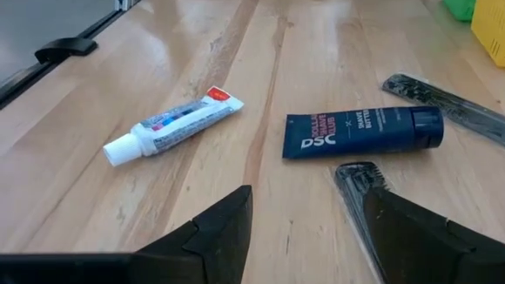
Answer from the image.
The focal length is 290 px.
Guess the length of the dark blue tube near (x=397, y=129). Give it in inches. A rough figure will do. Roughly 4 inches.
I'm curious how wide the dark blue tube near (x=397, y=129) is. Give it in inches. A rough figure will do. Roughly 1 inch.
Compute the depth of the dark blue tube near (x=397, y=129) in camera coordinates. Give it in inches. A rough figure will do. Roughly 7 inches.
